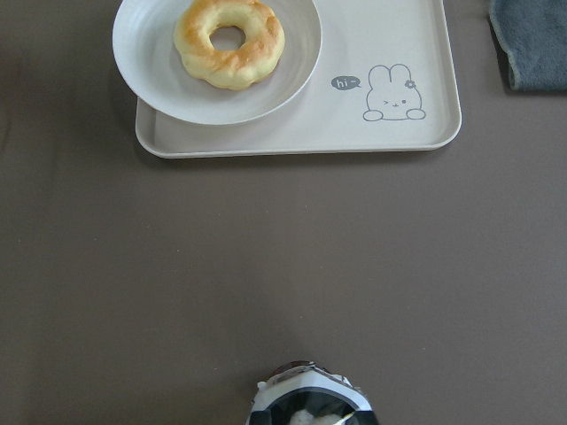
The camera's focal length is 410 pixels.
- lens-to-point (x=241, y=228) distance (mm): 374
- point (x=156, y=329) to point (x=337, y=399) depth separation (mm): 158
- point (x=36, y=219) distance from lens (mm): 382
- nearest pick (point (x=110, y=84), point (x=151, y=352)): point (x=151, y=352)
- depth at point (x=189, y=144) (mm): 396
